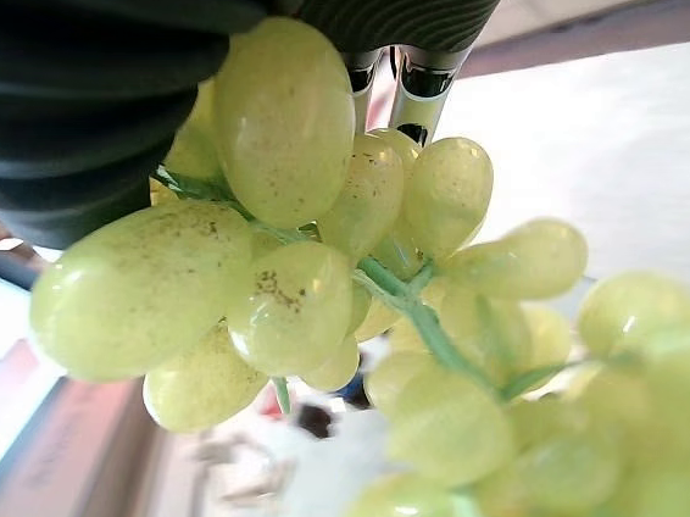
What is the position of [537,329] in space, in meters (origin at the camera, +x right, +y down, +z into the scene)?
(0.044, 0.016, 0.092)

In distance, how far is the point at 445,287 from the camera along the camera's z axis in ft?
0.315

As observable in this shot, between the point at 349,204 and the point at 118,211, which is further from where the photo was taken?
the point at 349,204

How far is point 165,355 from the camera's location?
0.066 metres

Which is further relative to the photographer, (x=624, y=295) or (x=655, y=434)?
(x=624, y=295)

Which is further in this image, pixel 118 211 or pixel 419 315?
pixel 419 315

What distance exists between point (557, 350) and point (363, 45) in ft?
0.278

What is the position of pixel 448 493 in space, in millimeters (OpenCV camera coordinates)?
(22, 51, 85)

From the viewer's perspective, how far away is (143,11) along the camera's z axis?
44 millimetres

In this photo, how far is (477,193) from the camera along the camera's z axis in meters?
0.091

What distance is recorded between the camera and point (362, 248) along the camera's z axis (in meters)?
0.089

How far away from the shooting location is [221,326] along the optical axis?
7.8 cm

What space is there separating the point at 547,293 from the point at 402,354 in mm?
36

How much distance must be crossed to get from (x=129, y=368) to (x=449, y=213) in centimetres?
7.2

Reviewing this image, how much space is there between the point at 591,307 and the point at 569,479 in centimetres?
3.8

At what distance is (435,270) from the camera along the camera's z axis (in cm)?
9.7

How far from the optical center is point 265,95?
6.4cm

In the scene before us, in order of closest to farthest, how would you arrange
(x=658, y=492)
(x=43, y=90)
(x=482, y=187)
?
(x=43, y=90) → (x=658, y=492) → (x=482, y=187)

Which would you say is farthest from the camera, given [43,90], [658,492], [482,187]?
[482,187]

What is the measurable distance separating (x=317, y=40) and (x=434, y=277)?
0.058 meters

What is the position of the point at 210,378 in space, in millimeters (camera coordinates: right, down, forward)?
(-29, 25, 79)

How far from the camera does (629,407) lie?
3.04 inches
